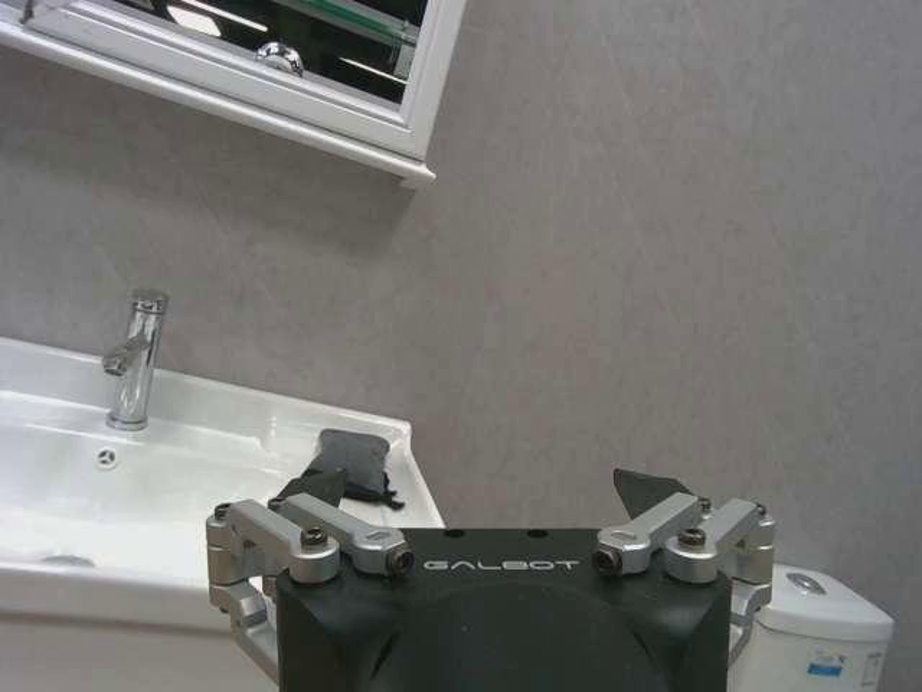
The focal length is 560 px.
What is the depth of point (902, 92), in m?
1.058
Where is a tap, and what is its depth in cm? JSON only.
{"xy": [130, 361], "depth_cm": 66.3}
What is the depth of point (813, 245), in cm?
106.7
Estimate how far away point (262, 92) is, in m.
0.686
